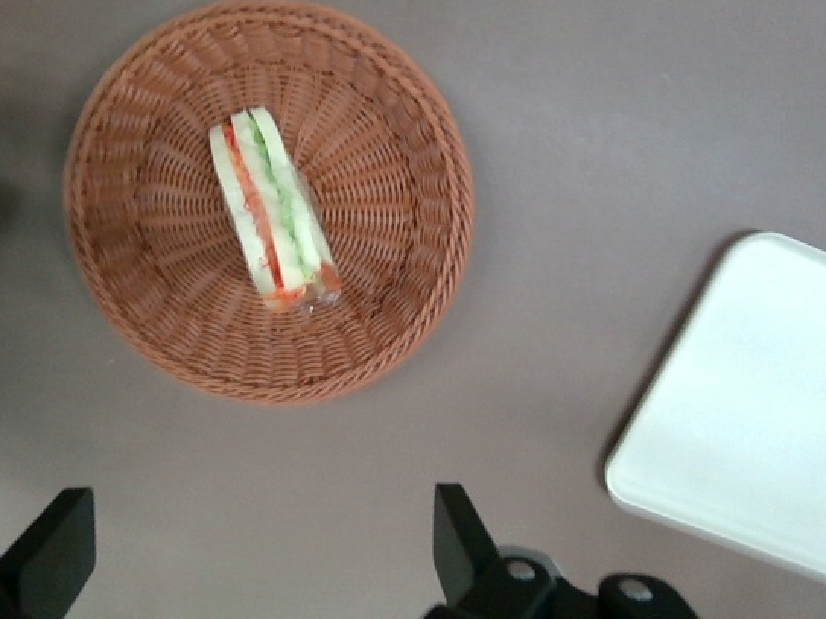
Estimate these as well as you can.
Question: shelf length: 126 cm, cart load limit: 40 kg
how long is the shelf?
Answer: the shelf is 126 cm long.

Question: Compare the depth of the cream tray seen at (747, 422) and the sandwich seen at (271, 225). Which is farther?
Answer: The cream tray

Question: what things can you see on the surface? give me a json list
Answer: ["wicker basket", "sandwich", "white rectangular object with rounded corners"]

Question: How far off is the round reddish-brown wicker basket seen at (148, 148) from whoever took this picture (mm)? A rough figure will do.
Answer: Approx. 452 mm

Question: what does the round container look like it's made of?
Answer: it looks like it's made of woven wicker.

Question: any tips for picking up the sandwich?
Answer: grip it gently, don't squash it

